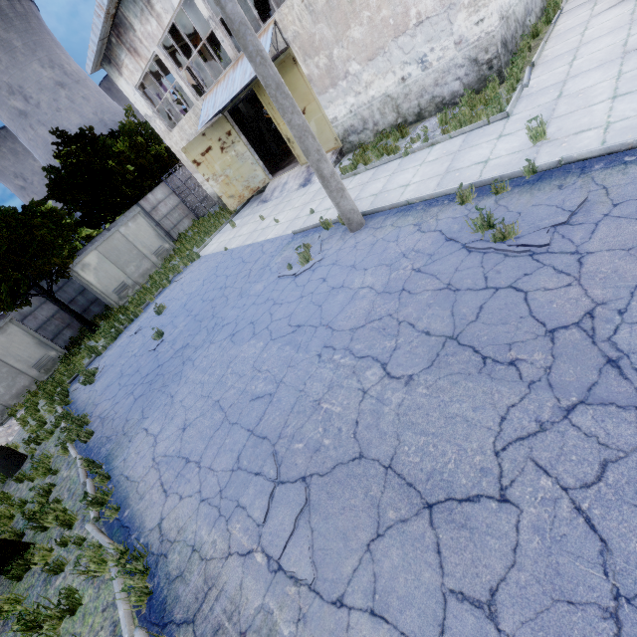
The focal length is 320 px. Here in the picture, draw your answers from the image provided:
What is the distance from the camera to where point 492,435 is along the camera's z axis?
333 centimetres

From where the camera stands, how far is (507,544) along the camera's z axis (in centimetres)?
270

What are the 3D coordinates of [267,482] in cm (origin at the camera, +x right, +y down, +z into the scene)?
(-72, 231, 449)

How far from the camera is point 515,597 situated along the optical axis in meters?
2.47

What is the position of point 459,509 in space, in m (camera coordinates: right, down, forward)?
(1.35, 1.83, 3.06)

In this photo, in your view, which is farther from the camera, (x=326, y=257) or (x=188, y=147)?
(x=188, y=147)

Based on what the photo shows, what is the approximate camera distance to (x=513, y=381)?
358 cm

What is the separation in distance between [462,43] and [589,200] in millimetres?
7954

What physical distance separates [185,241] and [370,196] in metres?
17.1

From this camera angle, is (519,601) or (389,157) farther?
(389,157)

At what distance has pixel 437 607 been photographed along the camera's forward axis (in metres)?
2.68

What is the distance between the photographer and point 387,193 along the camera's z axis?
8.97 m

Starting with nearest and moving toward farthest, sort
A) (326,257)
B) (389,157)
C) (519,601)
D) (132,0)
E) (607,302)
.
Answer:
1. (519,601)
2. (607,302)
3. (326,257)
4. (389,157)
5. (132,0)

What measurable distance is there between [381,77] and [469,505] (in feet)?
43.2

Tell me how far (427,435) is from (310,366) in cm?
253

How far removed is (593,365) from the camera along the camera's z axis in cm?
324

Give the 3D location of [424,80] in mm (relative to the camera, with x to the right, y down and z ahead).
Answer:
(3541, -7964, 10641)

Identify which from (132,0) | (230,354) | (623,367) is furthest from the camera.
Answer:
(132,0)

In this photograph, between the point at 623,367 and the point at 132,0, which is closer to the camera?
the point at 623,367

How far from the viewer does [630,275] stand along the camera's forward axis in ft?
12.0

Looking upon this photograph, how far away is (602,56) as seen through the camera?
7.42m

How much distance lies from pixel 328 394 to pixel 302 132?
568cm

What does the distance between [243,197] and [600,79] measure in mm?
15512
